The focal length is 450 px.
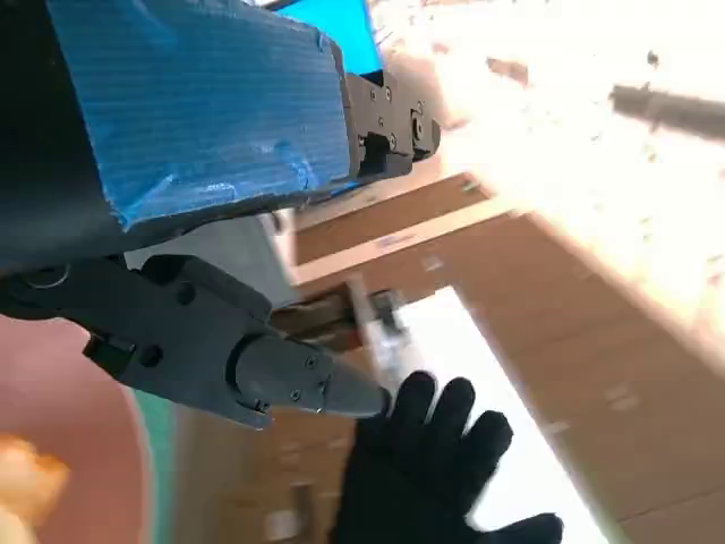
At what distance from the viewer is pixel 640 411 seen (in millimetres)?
2112

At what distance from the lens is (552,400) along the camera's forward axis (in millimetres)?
2271

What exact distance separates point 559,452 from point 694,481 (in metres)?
0.515

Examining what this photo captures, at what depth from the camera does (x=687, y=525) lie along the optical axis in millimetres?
1699

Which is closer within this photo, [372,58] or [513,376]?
[372,58]

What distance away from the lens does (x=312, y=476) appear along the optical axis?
2.203 metres

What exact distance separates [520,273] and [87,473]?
317.0cm

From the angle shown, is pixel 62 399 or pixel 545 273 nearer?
pixel 62 399

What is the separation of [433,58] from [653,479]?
15.215 ft

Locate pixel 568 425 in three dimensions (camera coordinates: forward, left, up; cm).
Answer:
(214.1, -100.5, -73.1)

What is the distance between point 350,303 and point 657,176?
208.8 cm

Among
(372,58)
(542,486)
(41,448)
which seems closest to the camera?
(41,448)

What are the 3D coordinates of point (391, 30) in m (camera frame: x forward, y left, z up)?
(4.861, -0.334, 2.695)

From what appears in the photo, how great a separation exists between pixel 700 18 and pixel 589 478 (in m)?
2.404

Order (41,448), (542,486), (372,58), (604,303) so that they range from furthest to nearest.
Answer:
(604,303) > (542,486) > (372,58) > (41,448)

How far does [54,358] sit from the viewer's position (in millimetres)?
293

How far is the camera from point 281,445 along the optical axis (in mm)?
2398

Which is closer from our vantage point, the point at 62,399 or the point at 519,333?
the point at 62,399

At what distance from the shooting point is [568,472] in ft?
6.412

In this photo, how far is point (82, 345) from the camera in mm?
298

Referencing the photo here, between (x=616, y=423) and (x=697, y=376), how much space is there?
53.0 cm

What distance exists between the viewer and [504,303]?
2.956 m

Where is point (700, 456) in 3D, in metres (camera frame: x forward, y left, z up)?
(1.894, -1.462, -0.781)
